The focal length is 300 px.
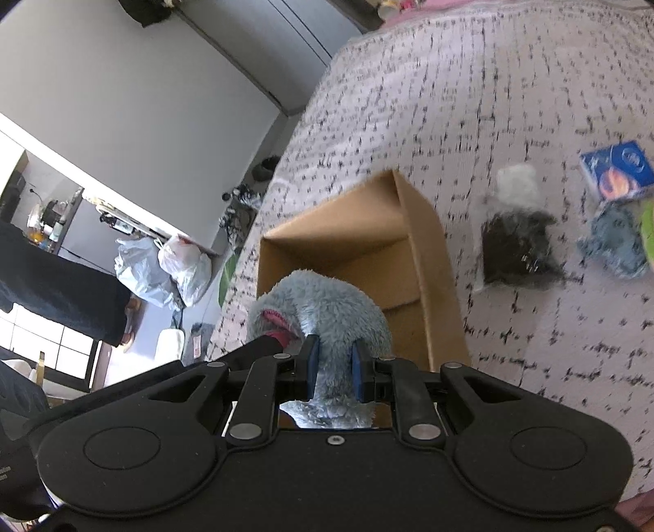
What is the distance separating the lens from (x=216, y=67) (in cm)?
124.2

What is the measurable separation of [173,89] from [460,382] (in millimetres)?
1553

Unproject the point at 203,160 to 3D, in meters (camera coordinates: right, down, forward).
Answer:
(-0.630, -0.520, 1.296)

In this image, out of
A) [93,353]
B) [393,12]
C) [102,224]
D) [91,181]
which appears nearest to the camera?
[393,12]

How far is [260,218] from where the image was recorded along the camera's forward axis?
1.539 feet

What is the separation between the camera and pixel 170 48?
101.5cm

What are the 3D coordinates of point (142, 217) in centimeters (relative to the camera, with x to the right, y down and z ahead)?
(-89.6, -23.9, 120.1)

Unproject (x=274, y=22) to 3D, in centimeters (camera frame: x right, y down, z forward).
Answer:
(-27.7, -112.0, 102.8)

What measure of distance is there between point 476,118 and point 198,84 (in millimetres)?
1424

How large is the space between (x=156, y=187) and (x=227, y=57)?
2.672 ft

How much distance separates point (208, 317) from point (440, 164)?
1.23m

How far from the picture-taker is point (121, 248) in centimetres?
123.4

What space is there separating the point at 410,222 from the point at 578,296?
151mm

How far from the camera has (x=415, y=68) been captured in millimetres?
419

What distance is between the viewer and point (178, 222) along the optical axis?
1.24 metres

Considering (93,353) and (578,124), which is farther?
(93,353)

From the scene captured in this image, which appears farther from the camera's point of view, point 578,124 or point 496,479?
point 578,124

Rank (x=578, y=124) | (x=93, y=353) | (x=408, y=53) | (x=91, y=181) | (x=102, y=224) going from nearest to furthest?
(x=578, y=124) < (x=408, y=53) < (x=91, y=181) < (x=102, y=224) < (x=93, y=353)

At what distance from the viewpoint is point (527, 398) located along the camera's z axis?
6.1 centimetres

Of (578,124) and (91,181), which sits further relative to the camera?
(91,181)

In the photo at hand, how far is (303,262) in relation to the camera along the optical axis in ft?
1.11

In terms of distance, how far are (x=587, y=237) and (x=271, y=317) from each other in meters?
0.25

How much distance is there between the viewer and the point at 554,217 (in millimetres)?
195
